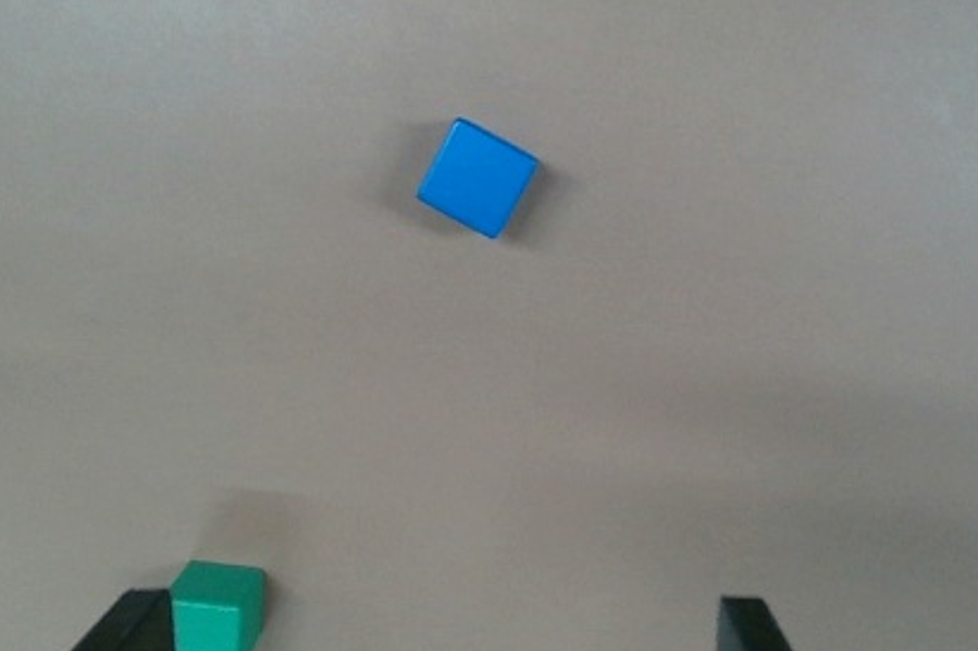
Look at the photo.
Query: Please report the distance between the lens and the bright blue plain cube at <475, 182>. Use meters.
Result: 0.500 meters.
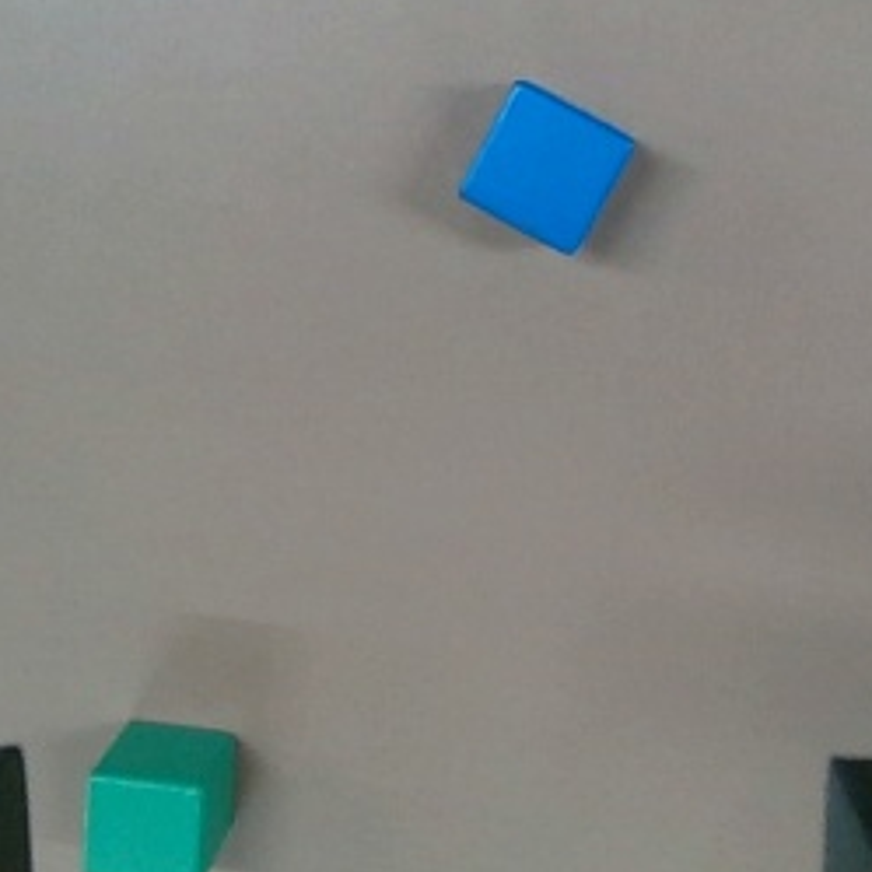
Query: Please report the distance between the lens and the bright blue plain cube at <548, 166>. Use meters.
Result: 0.506 meters.
